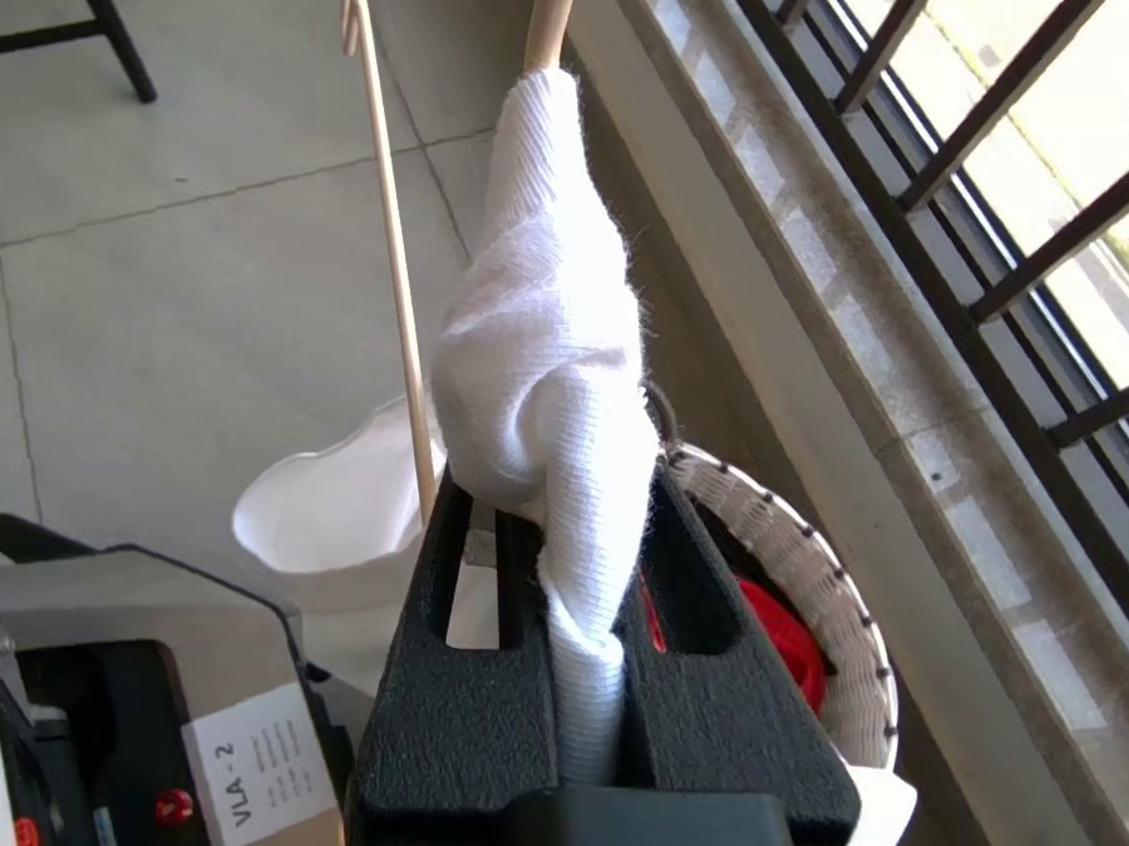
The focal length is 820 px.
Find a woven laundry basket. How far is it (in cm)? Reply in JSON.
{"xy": [797, 558], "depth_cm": 66.4}
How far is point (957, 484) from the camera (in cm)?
73.1
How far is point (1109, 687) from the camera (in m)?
0.663
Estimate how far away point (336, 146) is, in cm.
119.8
